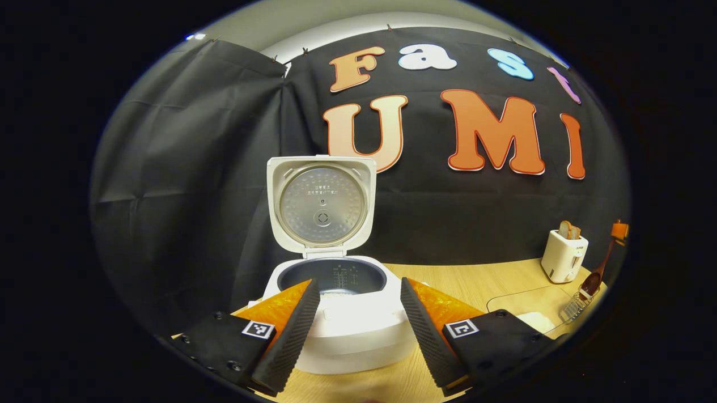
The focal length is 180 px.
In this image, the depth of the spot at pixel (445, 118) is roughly 0.47 m.
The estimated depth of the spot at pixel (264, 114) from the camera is 0.73 m.
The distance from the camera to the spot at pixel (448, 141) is 0.48 m.
